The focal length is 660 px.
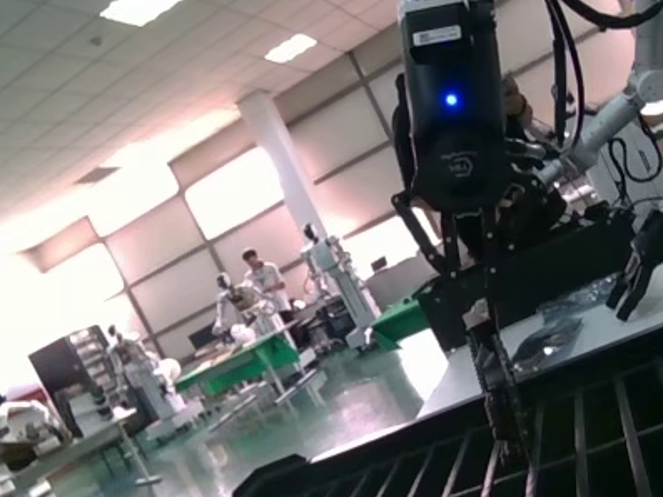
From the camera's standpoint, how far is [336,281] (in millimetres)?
6522

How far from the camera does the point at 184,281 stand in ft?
26.727

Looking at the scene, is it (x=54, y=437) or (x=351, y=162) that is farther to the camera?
(x=351, y=162)

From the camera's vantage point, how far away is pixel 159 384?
690.2cm

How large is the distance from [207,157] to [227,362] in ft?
9.888

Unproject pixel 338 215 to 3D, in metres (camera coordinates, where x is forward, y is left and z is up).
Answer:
(7.917, -0.093, 0.378)

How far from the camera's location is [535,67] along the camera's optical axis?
7049mm

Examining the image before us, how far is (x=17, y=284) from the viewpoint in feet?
26.331

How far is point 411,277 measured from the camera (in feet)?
22.890

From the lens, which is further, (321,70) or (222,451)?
(321,70)

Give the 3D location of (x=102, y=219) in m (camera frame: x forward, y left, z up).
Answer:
(8.400, 2.799, 0.344)

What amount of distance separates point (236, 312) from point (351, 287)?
137.0 cm

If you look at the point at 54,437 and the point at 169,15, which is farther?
the point at 169,15

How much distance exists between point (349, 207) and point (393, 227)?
1.898 ft

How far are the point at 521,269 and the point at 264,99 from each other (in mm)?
7042

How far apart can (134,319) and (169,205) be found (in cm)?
147.5

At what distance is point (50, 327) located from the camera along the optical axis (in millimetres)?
7876

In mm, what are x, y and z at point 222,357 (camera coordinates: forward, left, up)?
(6417, 1042, -1067)

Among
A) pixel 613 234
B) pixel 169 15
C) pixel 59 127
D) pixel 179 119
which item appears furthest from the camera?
pixel 179 119

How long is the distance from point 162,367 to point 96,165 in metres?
2.555

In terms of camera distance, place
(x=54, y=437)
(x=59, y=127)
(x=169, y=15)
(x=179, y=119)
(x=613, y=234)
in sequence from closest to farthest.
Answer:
(x=613, y=234), (x=54, y=437), (x=169, y=15), (x=59, y=127), (x=179, y=119)

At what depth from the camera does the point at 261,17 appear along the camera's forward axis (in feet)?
21.750

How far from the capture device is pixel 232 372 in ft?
20.613
